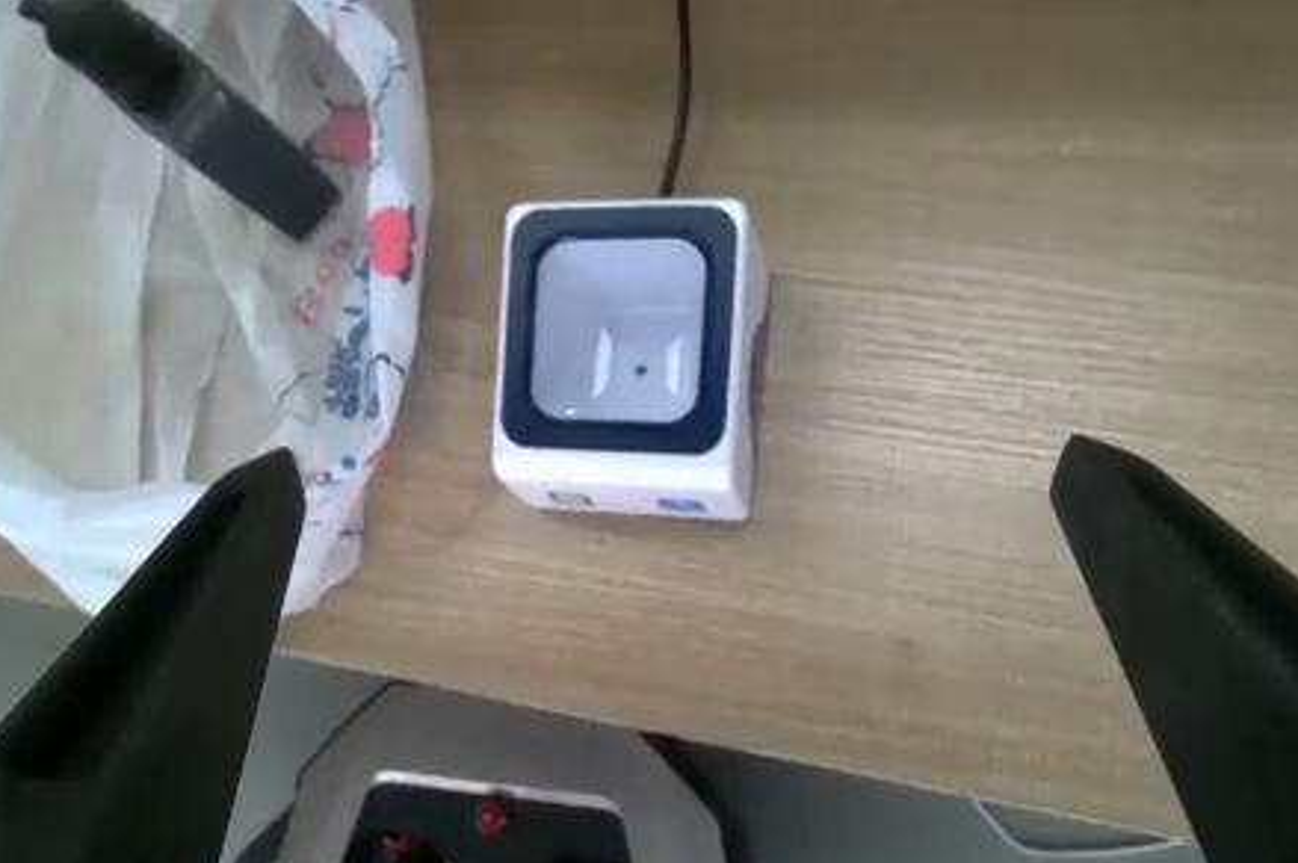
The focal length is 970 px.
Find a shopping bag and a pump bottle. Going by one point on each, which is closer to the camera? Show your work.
Shopping bag: pixel (99, 323), depth: about 45.8 cm
Pump bottle: pixel (187, 101), depth: about 36.9 cm
Compare the depths: 36.9 < 45.8
Answer: pump bottle
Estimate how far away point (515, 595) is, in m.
0.410
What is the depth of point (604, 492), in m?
0.370
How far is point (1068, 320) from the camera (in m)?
0.375
